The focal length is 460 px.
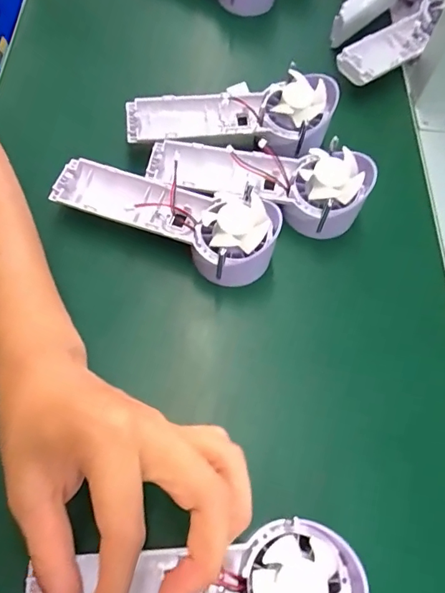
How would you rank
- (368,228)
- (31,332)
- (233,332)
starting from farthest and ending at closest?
(368,228)
(233,332)
(31,332)

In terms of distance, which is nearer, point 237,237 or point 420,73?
point 237,237

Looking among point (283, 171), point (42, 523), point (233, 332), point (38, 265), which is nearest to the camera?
point (42, 523)

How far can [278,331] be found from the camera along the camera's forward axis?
42.4cm

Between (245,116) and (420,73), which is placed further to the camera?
(420,73)

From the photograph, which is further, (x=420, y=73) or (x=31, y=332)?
(x=420, y=73)

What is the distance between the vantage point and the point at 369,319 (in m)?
0.430

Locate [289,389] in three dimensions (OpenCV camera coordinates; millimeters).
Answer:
(67, 93, 457)

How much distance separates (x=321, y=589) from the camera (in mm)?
235

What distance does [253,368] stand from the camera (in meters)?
0.447

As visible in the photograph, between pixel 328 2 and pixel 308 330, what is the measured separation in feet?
1.187

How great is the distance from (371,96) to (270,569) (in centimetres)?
39.9

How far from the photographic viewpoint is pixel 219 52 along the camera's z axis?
1.830 feet

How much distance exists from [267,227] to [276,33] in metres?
0.303

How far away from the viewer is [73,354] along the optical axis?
0.270m

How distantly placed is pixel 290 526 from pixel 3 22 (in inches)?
59.21

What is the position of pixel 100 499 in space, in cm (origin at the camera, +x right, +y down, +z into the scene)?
(-5.1, 8.5, 19.4)

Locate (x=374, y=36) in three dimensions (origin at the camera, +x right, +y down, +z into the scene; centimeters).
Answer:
(14.5, -24.8, 43.9)

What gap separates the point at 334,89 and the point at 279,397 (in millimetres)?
286

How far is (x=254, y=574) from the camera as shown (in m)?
0.247

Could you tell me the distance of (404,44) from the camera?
44.6cm

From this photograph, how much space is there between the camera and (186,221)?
0.348 metres

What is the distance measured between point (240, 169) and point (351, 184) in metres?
0.091
